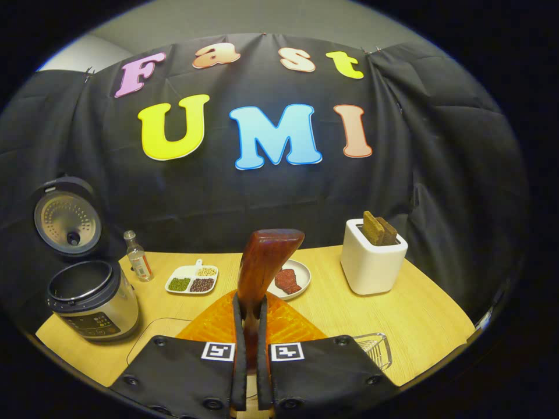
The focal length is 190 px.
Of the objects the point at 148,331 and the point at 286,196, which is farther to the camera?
the point at 286,196

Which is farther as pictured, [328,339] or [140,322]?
[140,322]

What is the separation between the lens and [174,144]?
65.6 cm

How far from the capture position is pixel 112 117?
0.540 m

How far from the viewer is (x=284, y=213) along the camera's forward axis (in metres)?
0.838

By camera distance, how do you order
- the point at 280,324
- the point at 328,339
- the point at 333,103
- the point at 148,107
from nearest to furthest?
the point at 328,339, the point at 280,324, the point at 148,107, the point at 333,103

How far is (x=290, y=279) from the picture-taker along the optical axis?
1.685ft

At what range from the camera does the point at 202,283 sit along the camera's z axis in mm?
497

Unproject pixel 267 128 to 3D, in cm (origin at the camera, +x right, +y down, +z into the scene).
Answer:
(-4.0, -39.8, 74.7)

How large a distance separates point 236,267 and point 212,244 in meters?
0.256

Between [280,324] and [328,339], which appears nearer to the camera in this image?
[328,339]

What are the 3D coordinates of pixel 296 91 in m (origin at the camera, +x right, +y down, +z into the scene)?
(0.107, -0.644, 0.739)

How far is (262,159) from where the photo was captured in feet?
2.532

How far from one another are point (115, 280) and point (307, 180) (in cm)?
80.9

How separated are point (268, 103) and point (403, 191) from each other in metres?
0.846

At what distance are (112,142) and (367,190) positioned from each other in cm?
131.4

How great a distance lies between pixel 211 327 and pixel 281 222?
0.767 metres

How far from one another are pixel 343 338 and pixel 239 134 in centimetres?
81.7

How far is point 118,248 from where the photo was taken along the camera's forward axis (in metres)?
0.677

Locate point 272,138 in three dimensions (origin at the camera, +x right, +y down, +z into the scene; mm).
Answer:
(-20, -350, 760)

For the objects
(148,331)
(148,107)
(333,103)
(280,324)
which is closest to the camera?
(280,324)

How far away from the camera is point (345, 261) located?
0.551 metres

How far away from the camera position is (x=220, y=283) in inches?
20.52
